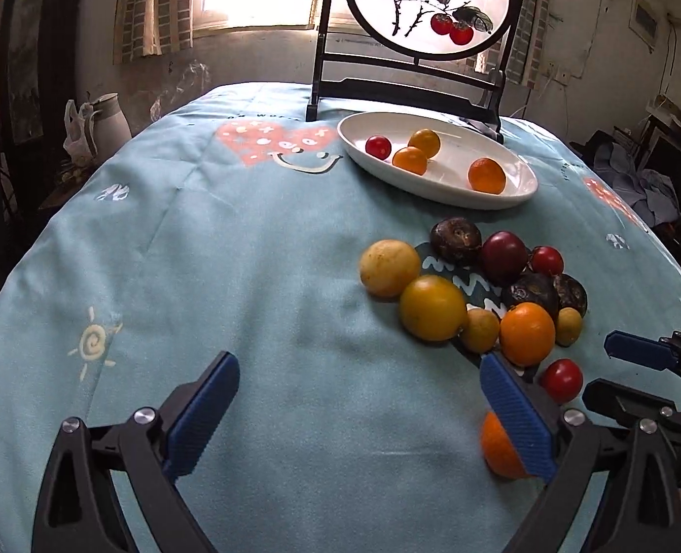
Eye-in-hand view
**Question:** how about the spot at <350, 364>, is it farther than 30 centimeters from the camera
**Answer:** No

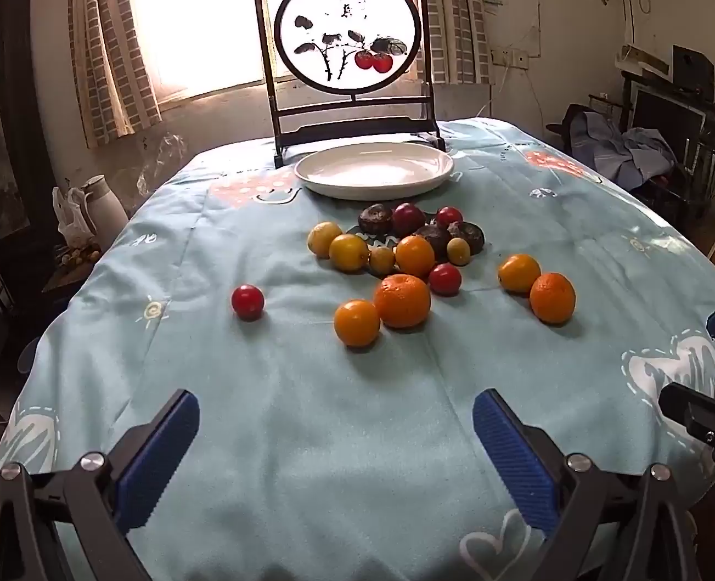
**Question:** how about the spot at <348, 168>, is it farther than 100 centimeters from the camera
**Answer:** No

